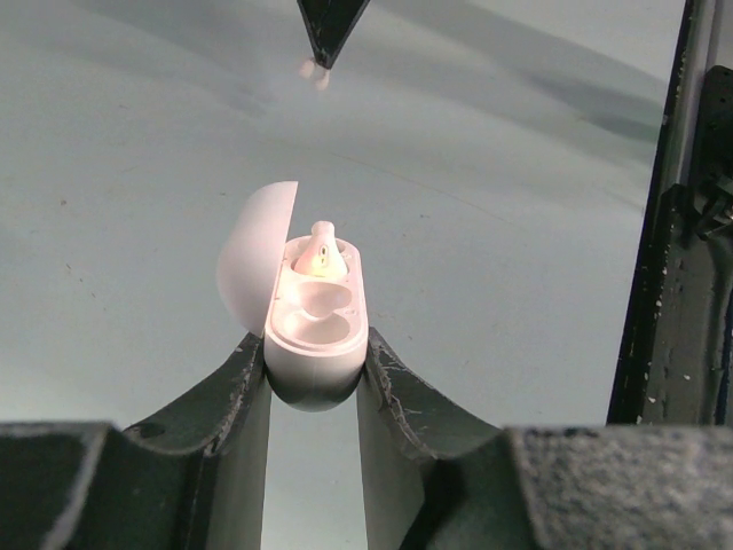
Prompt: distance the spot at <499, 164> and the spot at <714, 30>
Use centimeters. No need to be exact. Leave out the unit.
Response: 34

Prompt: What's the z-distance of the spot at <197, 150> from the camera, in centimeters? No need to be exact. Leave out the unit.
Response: 41

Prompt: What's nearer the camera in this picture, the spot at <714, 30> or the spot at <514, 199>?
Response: spot at <514, 199>

